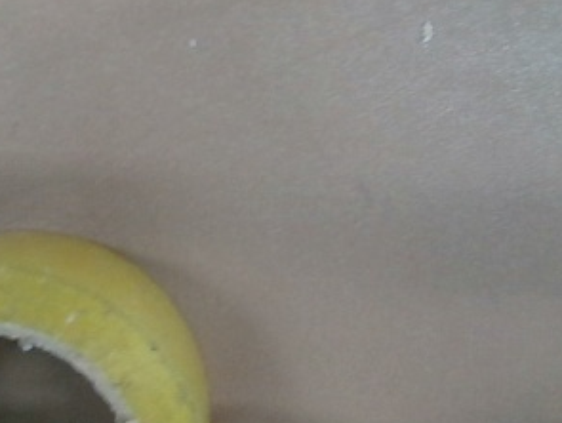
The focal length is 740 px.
<question>Pixel [334, 233] is it farther from camera than pixel [107, 282]? (yes/no)</question>
<answer>yes</answer>
<question>If you measured from the camera, would pixel [143, 351] or pixel [416, 311] be closer?</question>
<answer>pixel [143, 351]</answer>
<question>What's the camera depth reading for pixel [541, 50]?</question>
<answer>20.4 centimeters</answer>
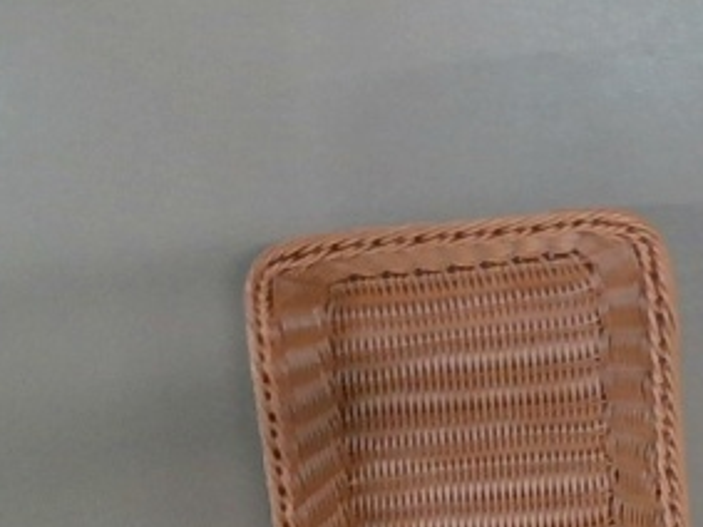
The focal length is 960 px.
<question>What's the camera depth reading for pixel [453, 68]?</question>
<answer>58.4 centimeters</answer>
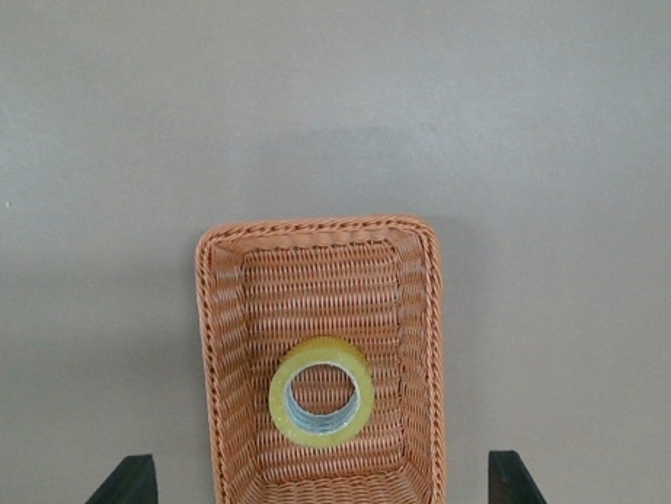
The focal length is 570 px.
<question>What's the camera depth reading for pixel [336, 485]?</question>
<answer>64.1 centimeters</answer>
